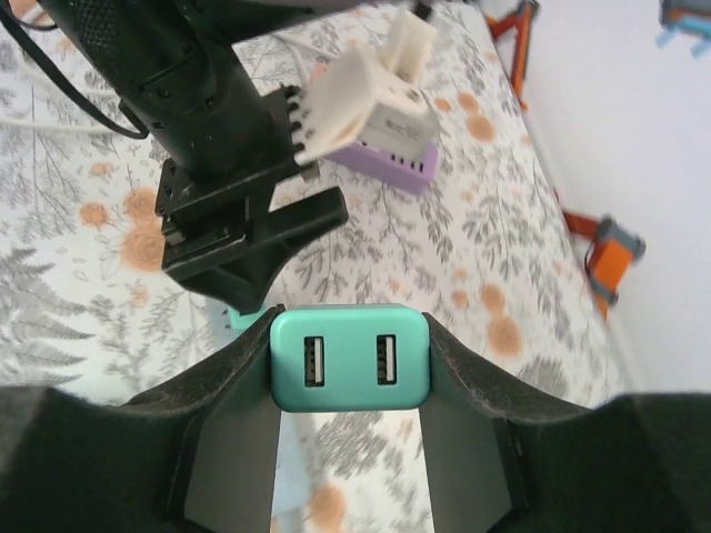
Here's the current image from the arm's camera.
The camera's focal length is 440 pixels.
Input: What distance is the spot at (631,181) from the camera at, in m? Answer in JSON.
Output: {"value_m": 0.469}
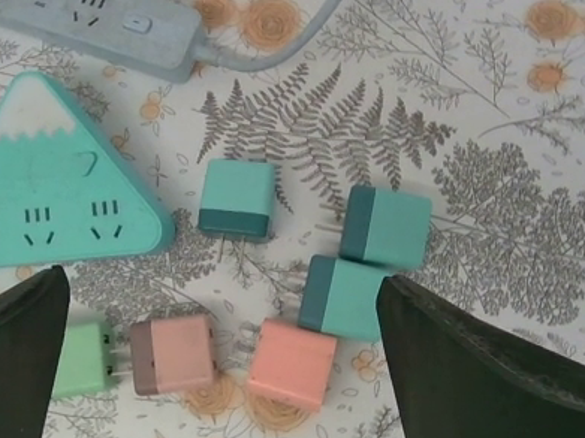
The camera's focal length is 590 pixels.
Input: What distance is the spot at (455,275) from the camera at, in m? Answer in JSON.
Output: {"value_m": 0.353}
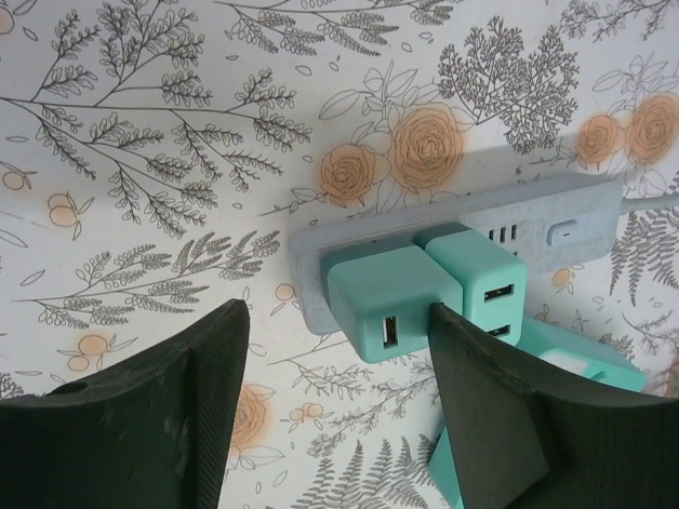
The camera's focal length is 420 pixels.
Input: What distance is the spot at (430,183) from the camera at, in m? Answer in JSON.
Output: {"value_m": 0.215}
